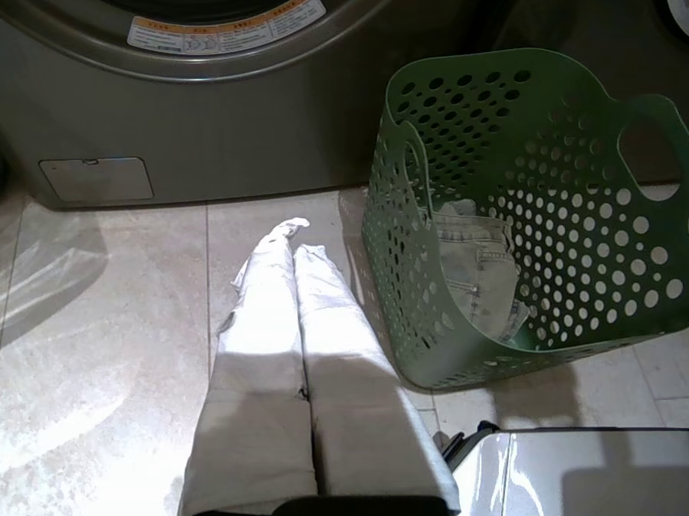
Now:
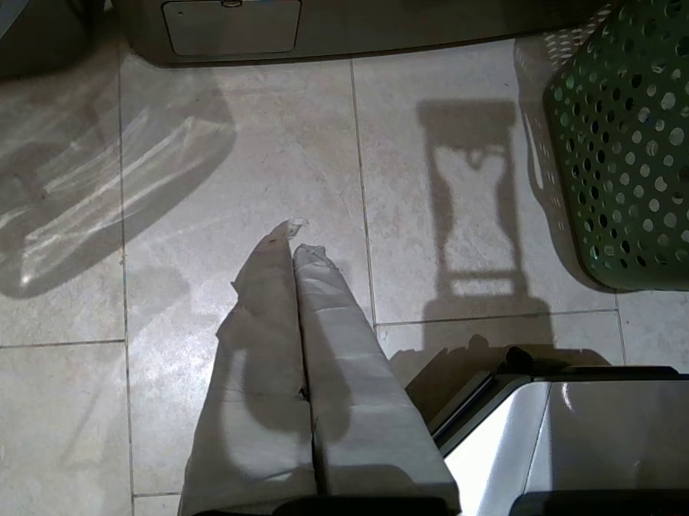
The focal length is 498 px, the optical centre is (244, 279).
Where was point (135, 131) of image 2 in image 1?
[25, 258]
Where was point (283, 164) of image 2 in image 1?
[143, 285]
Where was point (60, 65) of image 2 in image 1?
out of view
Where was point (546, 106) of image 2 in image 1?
[364, 239]
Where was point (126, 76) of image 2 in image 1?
[27, 218]
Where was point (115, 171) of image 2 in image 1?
[4, 289]
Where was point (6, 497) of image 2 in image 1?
out of view
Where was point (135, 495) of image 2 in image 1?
out of view
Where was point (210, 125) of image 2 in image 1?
[87, 254]
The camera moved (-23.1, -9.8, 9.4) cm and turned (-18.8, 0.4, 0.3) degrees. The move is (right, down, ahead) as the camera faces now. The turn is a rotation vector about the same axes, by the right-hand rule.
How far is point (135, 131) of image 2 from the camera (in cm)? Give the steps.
Same point in image 1: (25, 258)
Lens distortion: small
Without the rotation = (25, 258) rotated by (18.8, -0.4, -0.3) degrees = (4, 87)
Shift in x = 4 - 135 = -131 px
Pixels from centre = 4 - 244 = -240 px
Depth = (focal length × move right - pixels from centre × move ahead) / shift = (498 × (-23.1) - (-240) × 9.4) / (-131) = (-11503.8 - (-2256)) / (-131) = -9247.8 / (-131) = 70.6 cm
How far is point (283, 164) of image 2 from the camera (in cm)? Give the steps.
Same point in image 1: (143, 285)
Lens distortion: small
Without the rotation = (143, 285) rotated by (18.8, -0.4, -0.3) degrees = (134, 117)
Shift in x = 134 - 283 = -149 px
Pixels from centre = 134 - 244 = -110 px
Depth = (focal length × move right - pixels from centre × move ahead) / shift = (498 × (-23.1) - (-110) × 9.4) / (-149) = (-11503.8 - (-1034)) / (-149) = -10469.8 / (-149) = 70.3 cm
